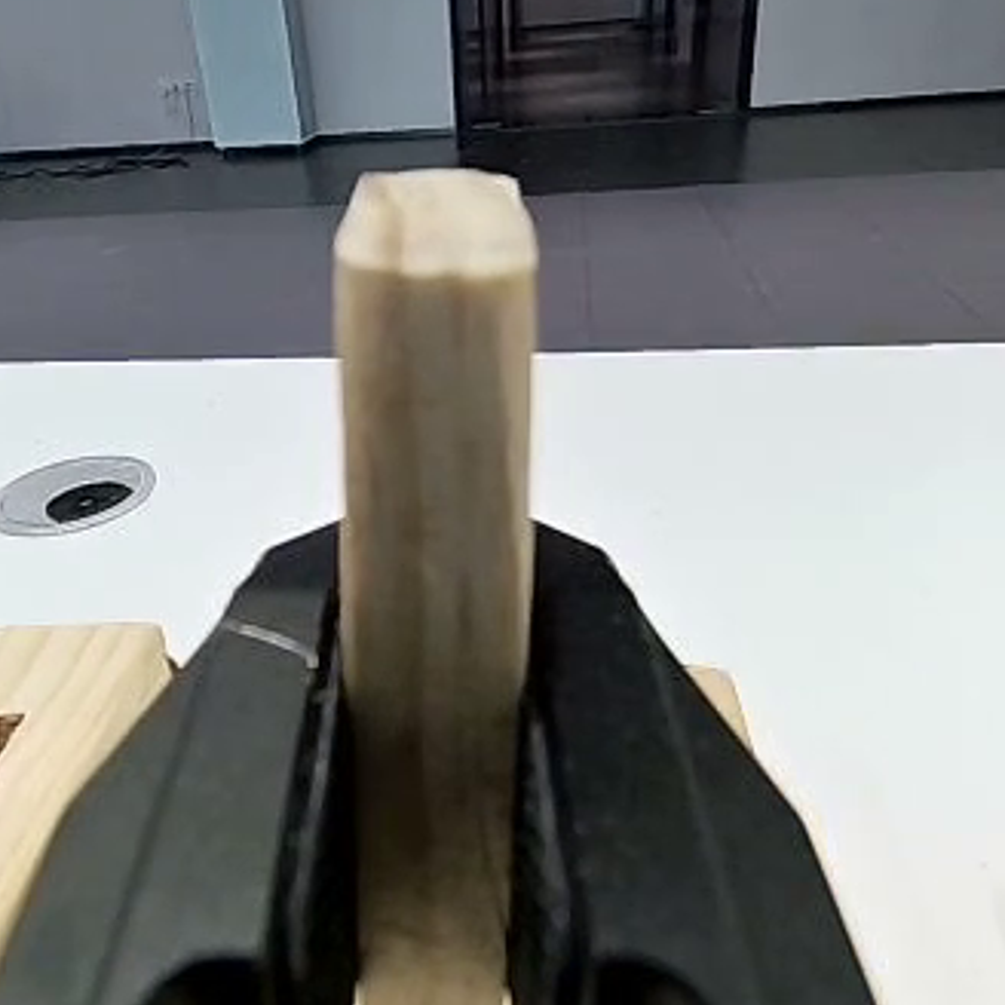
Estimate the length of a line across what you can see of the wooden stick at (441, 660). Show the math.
Physical size ≈ 1.4 cm
Opposite edges: (341, 660), (528, 660)
Apparent size = 528 - 341 = 187 px
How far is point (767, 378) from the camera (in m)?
0.346
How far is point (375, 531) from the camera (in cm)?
6.4
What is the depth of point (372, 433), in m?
0.063
